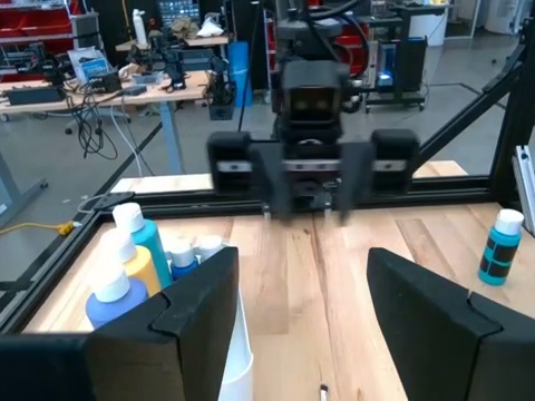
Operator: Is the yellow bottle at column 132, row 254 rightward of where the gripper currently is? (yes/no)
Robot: no
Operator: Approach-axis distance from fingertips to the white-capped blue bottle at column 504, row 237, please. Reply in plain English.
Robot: Ignoring sideways offset, the white-capped blue bottle at column 504, row 237 is ahead of the fingertips along the gripper's pointing direction by 30.5 centimeters.
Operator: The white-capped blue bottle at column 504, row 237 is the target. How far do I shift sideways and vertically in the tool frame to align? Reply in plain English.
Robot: The alignment correction needed for the white-capped blue bottle at column 504, row 237 in the tool frame is 27.4 centimeters right and 13.5 centimeters down.
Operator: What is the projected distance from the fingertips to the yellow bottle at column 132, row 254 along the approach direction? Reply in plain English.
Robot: Projected onto the approach axis, the distance from the fingertips to the yellow bottle at column 132, row 254 comes to 20.4 centimeters.
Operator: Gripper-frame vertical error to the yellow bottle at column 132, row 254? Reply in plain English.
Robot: The TCP, moving up or down in the end effector's frame to center on the yellow bottle at column 132, row 254, needs to go 10.5 centimeters down.
